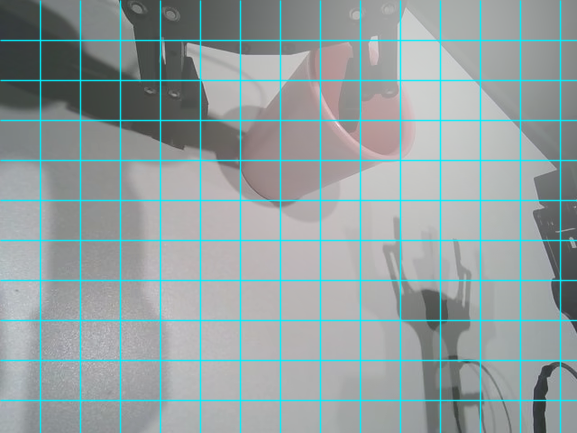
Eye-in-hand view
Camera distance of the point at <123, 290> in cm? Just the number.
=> 15.7
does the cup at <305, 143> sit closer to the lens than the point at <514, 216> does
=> Yes.
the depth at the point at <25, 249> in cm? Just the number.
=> 14.0
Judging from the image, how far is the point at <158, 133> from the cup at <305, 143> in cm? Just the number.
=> 8.3
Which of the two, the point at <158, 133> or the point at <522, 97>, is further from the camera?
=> point at <522, 97>
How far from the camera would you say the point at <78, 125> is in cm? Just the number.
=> 16.5
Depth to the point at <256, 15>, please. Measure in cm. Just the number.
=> 10.0
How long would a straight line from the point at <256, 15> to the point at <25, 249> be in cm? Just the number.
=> 12.6
